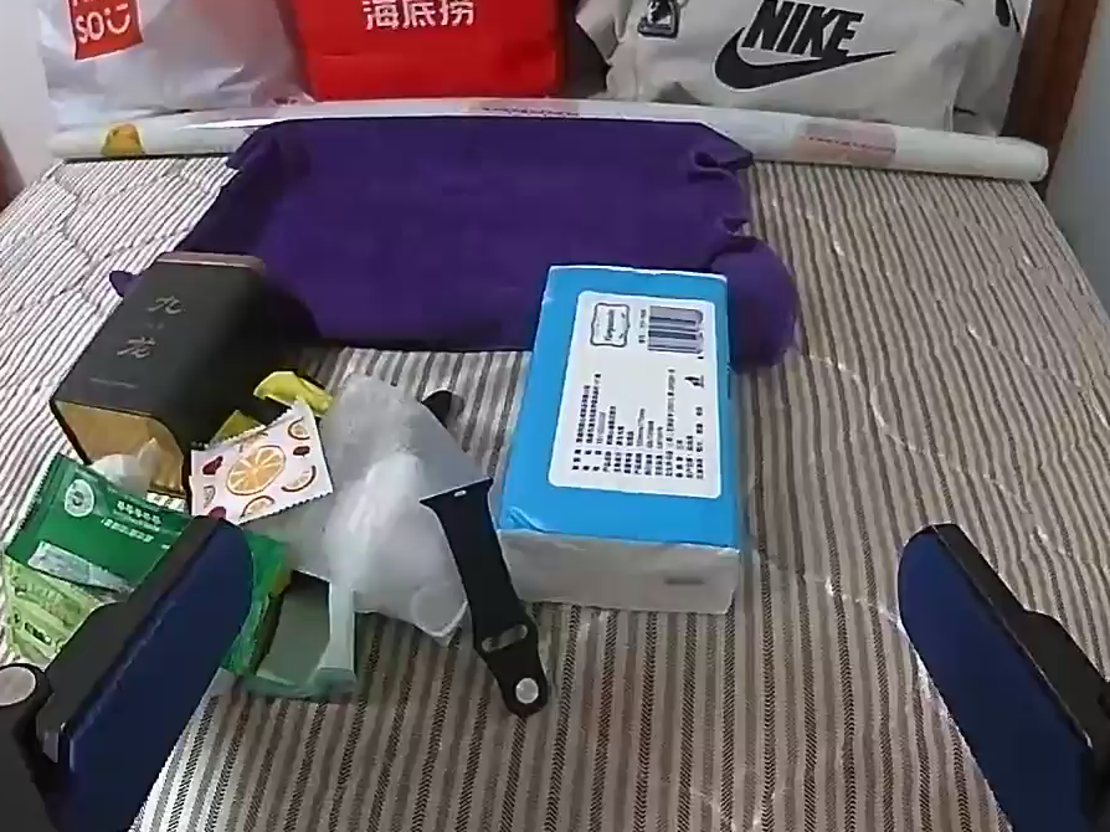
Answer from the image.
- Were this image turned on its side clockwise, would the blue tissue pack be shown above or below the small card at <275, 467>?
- below
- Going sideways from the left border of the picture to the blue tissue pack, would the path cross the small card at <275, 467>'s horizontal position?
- yes
